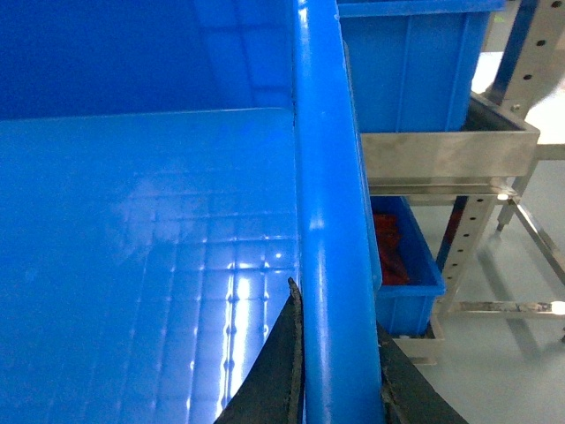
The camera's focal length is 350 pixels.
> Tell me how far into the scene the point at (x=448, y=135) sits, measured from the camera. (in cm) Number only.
49.8
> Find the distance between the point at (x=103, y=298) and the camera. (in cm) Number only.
24.2
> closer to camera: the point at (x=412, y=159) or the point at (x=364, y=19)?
point at (x=364, y=19)
